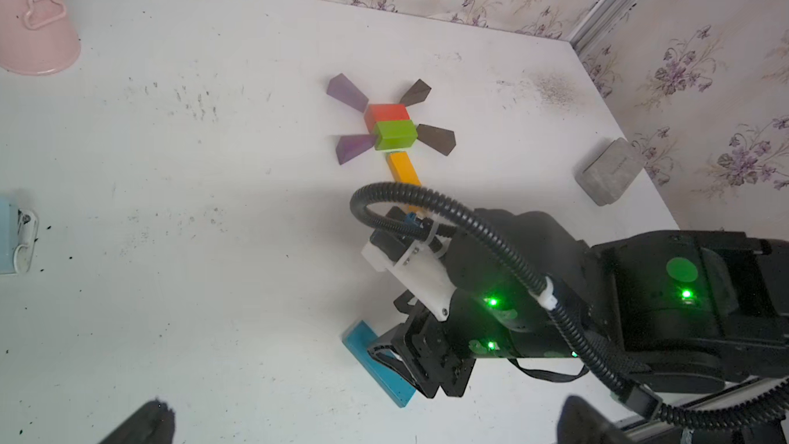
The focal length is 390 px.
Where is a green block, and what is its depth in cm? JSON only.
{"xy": [397, 133], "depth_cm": 56.9}
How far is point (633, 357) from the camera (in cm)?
23.4
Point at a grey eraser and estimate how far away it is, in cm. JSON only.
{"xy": [613, 169], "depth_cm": 69.4}
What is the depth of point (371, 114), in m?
0.577
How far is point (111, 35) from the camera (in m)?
0.521
